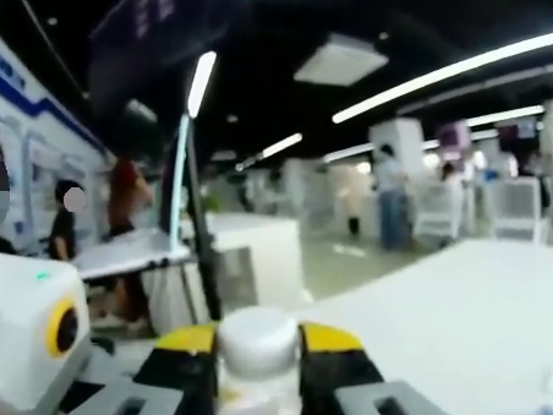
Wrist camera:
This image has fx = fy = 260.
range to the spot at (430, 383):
0.2 meters.
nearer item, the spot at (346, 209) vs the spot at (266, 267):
The spot at (266, 267).
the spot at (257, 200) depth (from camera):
5.0 meters.
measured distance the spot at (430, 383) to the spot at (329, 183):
4.9 meters.
